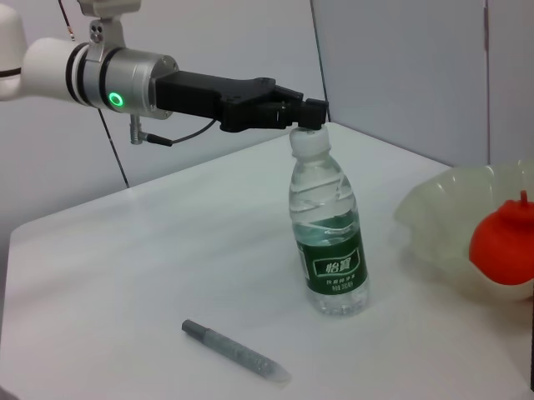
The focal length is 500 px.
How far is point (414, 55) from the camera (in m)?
0.69
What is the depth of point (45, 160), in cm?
81.5
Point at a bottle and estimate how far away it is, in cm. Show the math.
Location: (329, 242)
Endpoints: (306, 126), (344, 314)
Apparent size = sqrt((344 - 306)^2 + (314 - 126)^2) = 192 px
True size ≈ 17.6 cm
Distance = focal length * true size / apparent size = 500 * 17.6 / 192 = 45.8 cm
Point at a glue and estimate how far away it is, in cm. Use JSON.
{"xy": [238, 354], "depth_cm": 43.7}
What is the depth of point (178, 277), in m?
0.58
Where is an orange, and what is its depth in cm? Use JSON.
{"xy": [505, 242], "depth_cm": 44.1}
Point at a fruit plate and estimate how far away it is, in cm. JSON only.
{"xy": [434, 217], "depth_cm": 53.7}
